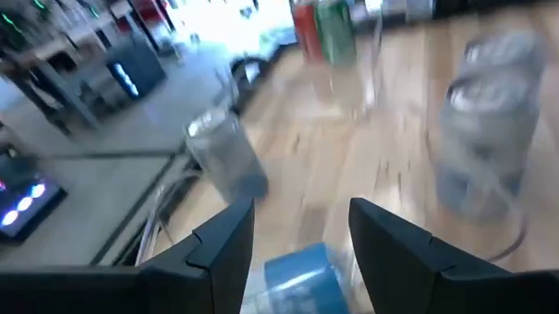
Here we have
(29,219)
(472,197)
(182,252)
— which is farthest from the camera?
(29,219)

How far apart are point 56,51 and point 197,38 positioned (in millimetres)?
2166

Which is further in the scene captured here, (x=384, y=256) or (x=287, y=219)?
(x=287, y=219)

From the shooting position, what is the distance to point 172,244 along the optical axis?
386 mm

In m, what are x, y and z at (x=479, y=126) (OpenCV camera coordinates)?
(0.145, -0.022, 0.217)

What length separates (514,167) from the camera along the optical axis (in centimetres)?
23.0

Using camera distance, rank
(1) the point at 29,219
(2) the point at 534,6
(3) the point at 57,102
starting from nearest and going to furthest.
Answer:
(2) the point at 534,6 < (1) the point at 29,219 < (3) the point at 57,102

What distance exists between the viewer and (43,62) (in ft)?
9.748

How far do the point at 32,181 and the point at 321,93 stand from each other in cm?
279.4

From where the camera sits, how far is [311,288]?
220mm

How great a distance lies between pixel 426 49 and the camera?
0.532 m

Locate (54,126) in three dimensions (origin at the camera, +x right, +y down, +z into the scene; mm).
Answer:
(-3143, -432, 4097)

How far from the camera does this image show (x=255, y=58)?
68.5cm

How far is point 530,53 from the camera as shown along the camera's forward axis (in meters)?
0.246

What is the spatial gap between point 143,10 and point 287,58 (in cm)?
420.0

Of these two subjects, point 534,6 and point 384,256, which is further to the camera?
point 534,6

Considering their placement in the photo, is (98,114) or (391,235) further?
(98,114)

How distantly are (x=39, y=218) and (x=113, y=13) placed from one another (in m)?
2.357

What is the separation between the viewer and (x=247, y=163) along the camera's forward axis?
360mm

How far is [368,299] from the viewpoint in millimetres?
257

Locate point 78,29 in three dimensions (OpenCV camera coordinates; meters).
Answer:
(-2.069, -1.321, 3.043)

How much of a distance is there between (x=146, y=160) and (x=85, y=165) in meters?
0.835

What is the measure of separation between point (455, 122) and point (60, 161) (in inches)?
152.41
